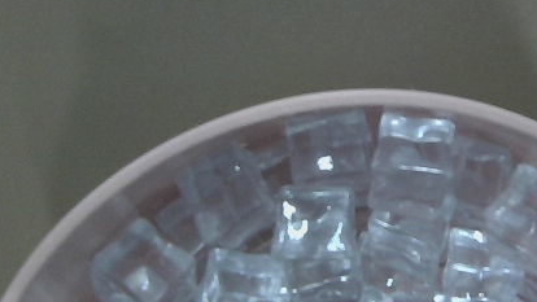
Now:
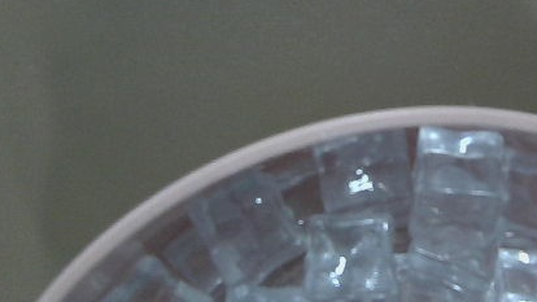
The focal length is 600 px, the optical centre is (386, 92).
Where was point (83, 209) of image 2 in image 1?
[88, 183]
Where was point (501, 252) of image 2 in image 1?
[457, 230]
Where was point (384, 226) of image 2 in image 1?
[346, 197]
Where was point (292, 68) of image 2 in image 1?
[280, 62]
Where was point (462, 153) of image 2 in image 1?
[419, 138]
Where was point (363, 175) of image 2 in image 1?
[330, 154]
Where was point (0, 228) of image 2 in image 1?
[14, 198]
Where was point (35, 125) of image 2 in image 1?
[49, 106]
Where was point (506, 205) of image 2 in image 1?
[457, 186]
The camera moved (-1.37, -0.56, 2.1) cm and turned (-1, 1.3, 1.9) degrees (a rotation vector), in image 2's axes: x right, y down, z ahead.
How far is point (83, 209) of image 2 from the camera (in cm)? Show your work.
In image 1: (88, 183)
Lens distortion: small
Corrected for the turn = (88, 183) rotated by (1, -1.3, -1.9) degrees = (75, 183)
Disparity in y = 183 - 209 = -26 px
Pixels from centre = 183 - 92 = 91 px
Depth = (focal length · move down - pixels from centre · move ahead) / disparity = (600 · (-0.56) - 91 · 2.1) / (-26) = (-336 - 191.1) / (-26) = -527.1 / (-26) = 20.3 cm
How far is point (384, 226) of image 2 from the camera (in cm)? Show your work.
In image 1: (346, 197)
Lens distortion: small
Corrected for the turn = (346, 197) rotated by (1, -1.3, -1.9) degrees = (336, 188)
Disparity in x = 336 - 384 = -48 px
Pixels from centre = 336 - 386 = -50 px
Depth = (focal length · move right - pixels from centre · move ahead) / disparity = (600 · (-1.37) - (-50) · 2.1) / (-48) = (-822 - (-105)) / (-48) = -717 / (-48) = 14.9 cm
